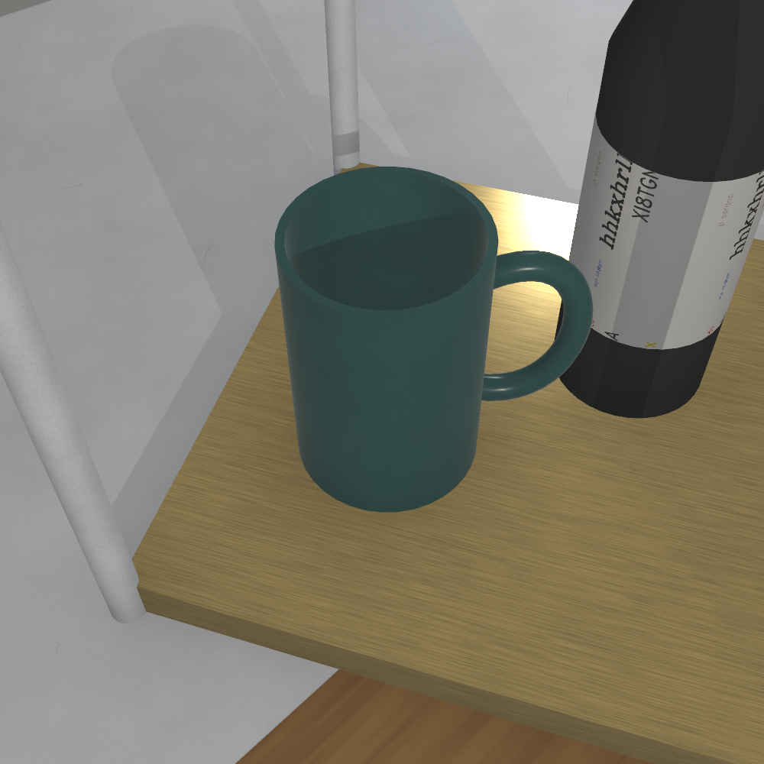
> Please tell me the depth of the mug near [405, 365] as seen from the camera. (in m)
I'd say 0.303 metres.
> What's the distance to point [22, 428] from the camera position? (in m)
I'd say 0.413 metres.
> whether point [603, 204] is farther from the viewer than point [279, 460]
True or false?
false
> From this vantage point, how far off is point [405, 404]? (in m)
Close to 0.318 metres.
